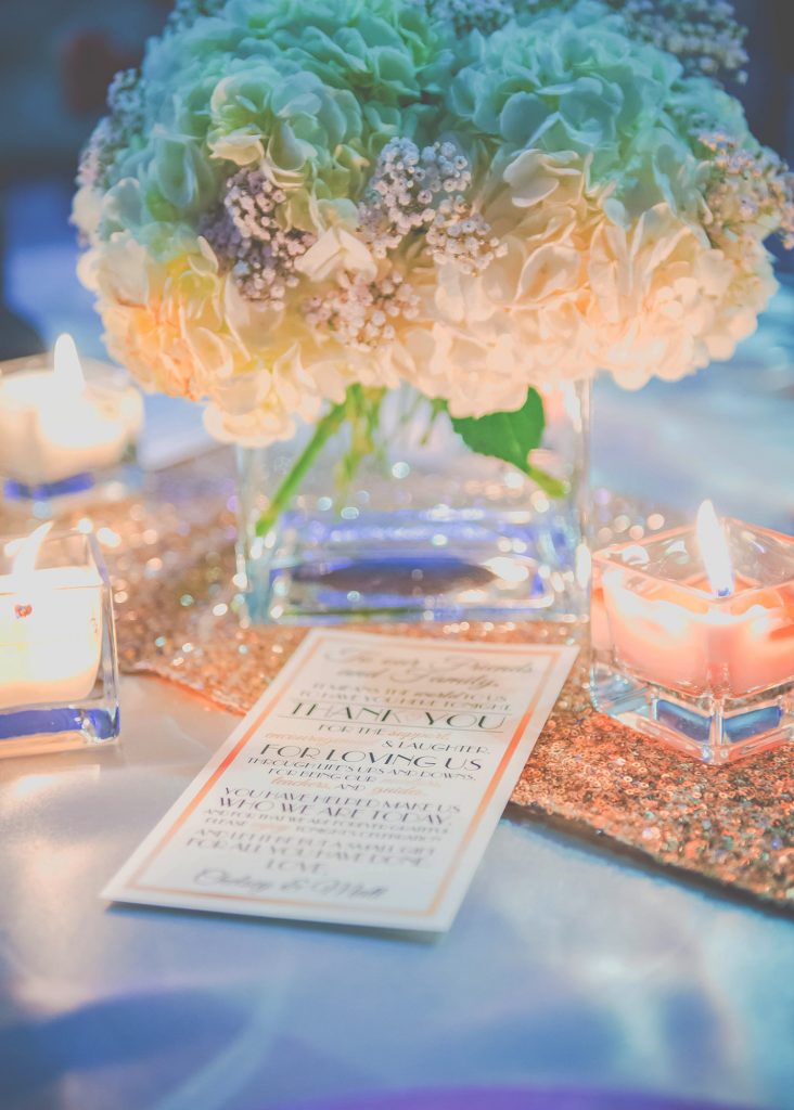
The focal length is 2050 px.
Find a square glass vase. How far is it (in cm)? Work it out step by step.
Pixel: (418, 523)
Edge pixels: (241, 537), (585, 510)
Apparent span = sqrt((585 - 241)^2 + (537 - 510)^2) = 345 px
Actual span: about 12.8 cm
Depth = focal length * actual span / apparent span = 2050 * 12.8 / 345 = 76.1 cm
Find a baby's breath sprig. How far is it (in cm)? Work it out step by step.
Pixel: (425, 205)
Edge pixels: (378, 164), (491, 261)
Apparent span = sqrt((491 - 378)^2 + (261 - 164)^2) = 149 px
Actual span: about 4.6 cm
Depth = focal length * actual span / apparent span = 2050 * 4.6 / 149 = 63.3 cm
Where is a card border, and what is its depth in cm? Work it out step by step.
Pixel: (254, 725)
Edge pixels: (104, 888), (577, 652)
Apparent span = sqrt((577 - 104)^2 + (888 - 652)^2) = 529 px
Actual span: about 16.9 cm
Depth = focal length * actual span / apparent span = 2050 * 16.9 / 529 = 65.5 cm
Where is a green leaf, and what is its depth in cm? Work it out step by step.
Pixel: (512, 440)
Edge pixels: (452, 416), (566, 482)
Apparent span = sqrt((566 - 452)^2 + (482 - 416)^2) = 132 px
Actual span: about 4.5 cm
Depth = focal length * actual span / apparent span = 2050 * 4.5 / 132 = 69.9 cm
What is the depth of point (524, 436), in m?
0.698
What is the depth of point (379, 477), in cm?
76.6
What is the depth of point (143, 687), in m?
0.711
